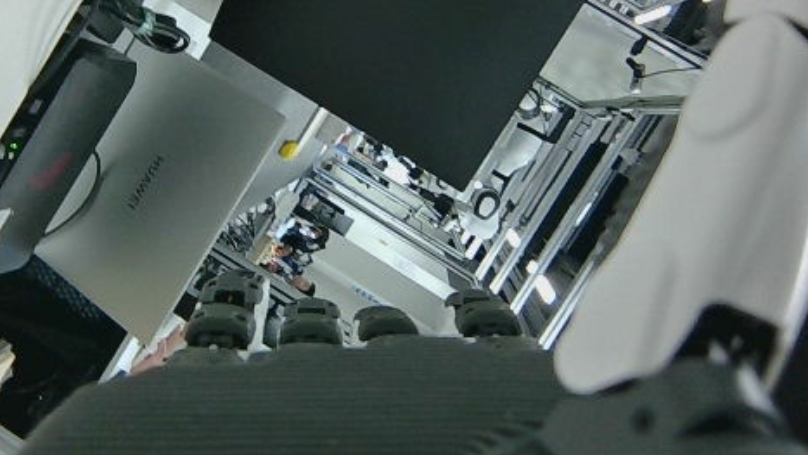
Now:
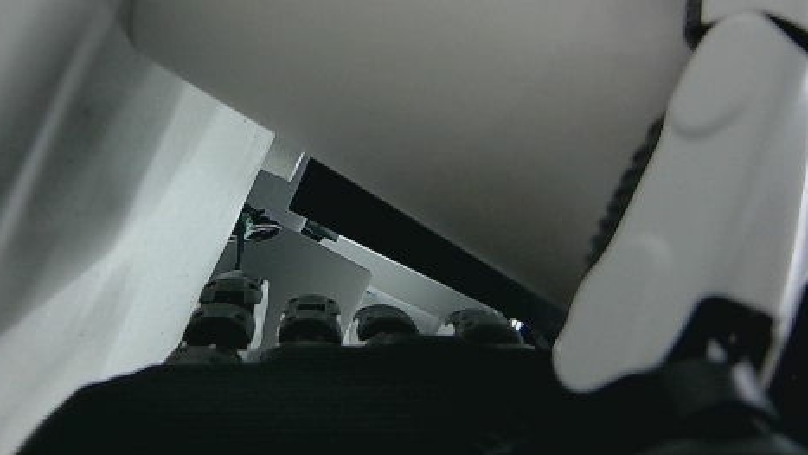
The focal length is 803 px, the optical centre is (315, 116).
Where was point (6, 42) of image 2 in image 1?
out of view
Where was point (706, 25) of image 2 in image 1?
on the gripper
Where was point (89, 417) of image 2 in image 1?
on the gripper
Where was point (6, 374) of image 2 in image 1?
out of view
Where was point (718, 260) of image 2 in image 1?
moved
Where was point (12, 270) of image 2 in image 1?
out of view
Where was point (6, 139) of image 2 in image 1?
out of view
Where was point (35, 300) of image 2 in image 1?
out of view
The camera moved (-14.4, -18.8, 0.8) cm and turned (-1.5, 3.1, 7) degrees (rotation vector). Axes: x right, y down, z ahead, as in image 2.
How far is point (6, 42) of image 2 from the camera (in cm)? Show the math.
In image 1: out of view, so can't triangulate
Depth by eye ≈ 10.4 cm
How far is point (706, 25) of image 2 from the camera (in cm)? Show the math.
In image 1: it moves with the camera, so can't triangulate
Depth by eye ≈ 8.8 cm
